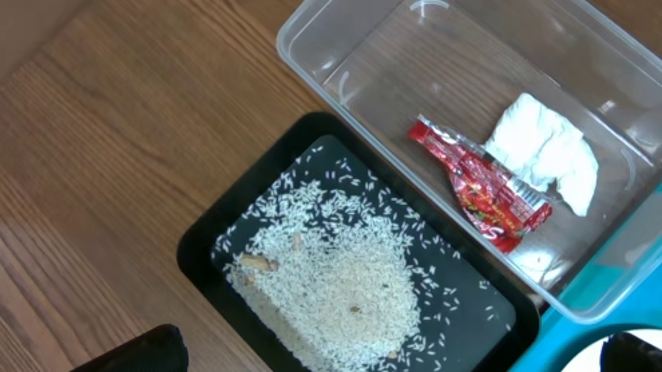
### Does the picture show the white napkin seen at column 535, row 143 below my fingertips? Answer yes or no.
no

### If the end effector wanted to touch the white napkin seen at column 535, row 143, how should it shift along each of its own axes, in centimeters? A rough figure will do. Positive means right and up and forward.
(12, -5, 28)

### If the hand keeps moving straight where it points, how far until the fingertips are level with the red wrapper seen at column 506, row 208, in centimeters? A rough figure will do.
25

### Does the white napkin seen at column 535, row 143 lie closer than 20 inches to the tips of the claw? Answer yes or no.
yes

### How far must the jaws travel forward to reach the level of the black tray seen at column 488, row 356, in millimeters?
210

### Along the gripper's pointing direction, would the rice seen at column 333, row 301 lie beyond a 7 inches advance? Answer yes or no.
yes

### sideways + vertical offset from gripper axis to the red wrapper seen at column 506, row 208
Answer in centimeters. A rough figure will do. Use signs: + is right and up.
(9, -10)

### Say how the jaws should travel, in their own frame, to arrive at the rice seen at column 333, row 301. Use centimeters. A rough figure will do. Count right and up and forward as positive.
(-6, -19, 24)

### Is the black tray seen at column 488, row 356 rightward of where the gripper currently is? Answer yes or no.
yes

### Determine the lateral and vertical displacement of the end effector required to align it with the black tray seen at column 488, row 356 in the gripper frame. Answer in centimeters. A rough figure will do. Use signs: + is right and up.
(8, -22)

